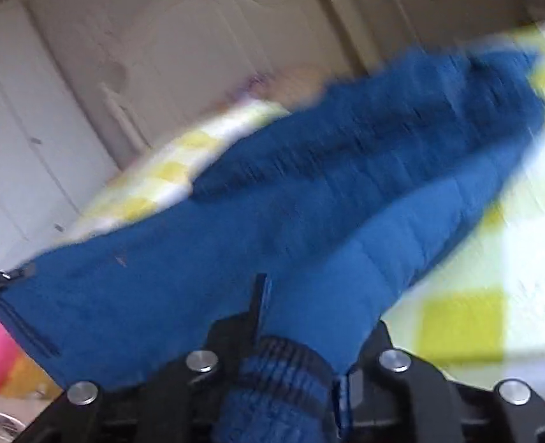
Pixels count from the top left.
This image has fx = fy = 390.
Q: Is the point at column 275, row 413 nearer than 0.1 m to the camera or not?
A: yes
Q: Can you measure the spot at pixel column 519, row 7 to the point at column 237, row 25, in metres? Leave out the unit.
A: 1.11
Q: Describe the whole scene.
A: A blue garment stretches across the view, with a bunched-up part of it caught between black gripper fingers that have silver screws. Behind it is a bed with a yellow and white checked cover. Pale panels and a wall are blurred in the background, and the view is tilted.
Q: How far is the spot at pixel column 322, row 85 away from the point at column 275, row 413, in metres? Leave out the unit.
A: 1.47
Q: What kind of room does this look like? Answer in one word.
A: Bedroom
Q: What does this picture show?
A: A black gripper is holding part of a blue garment that is spread over a yellow and white checked bed cover.
